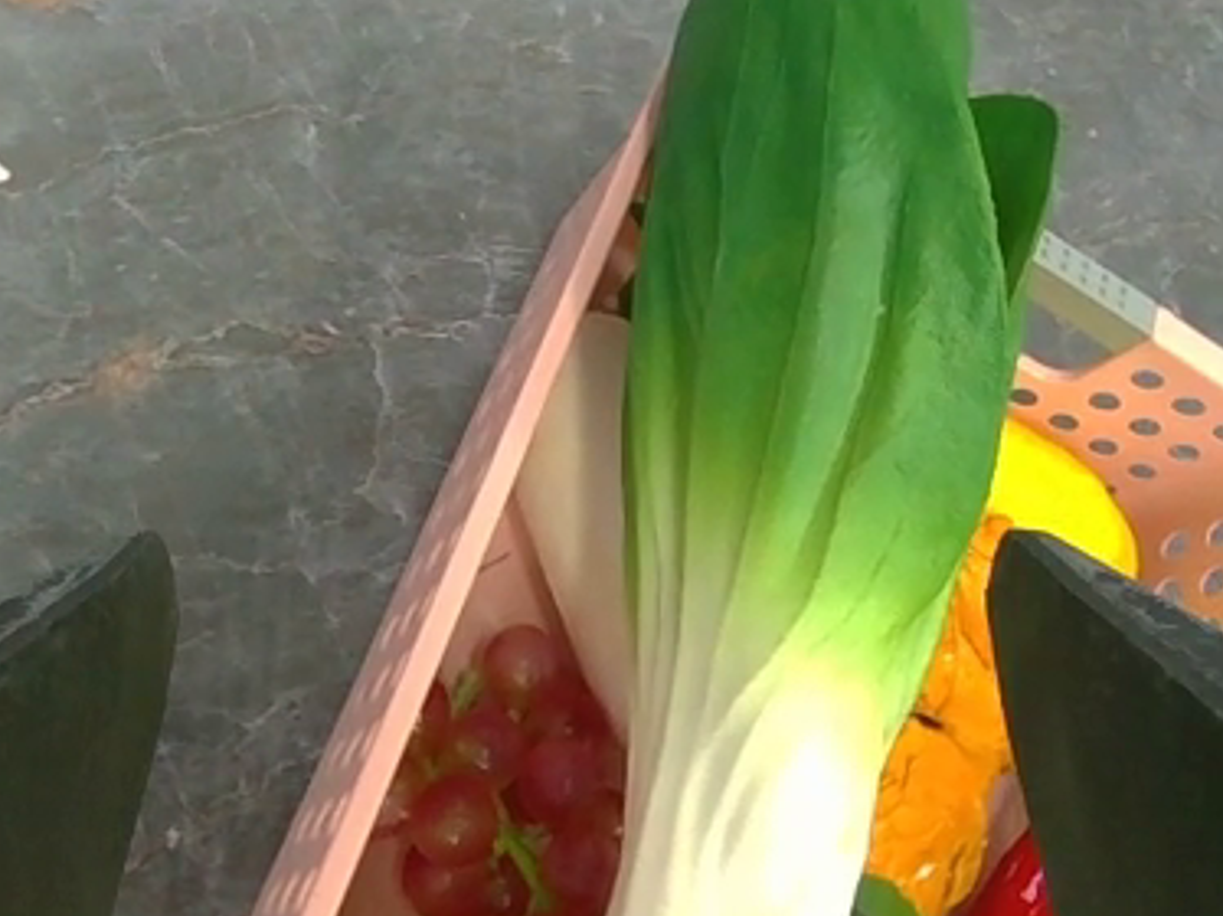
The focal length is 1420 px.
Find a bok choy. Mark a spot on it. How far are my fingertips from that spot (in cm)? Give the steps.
Where the fingertips would meet: pixel (579, 564), depth ≈ 14.9 cm
Bok choy: pixel (792, 449), depth ≈ 24.6 cm
Ahead = object depth - fingertip depth = 24.6 - 14.9 = 9.7 cm
Right of the fingertips ≈ 3.6 cm
Down from the fingertips ≈ -0.8 cm
Distance = √(ahead² + right² + down²) = √(9.7² + 3.6² + (-0.8)²) = 10.4 cm
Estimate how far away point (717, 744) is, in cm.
24.6
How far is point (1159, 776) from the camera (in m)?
0.104
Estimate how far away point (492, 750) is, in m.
0.302
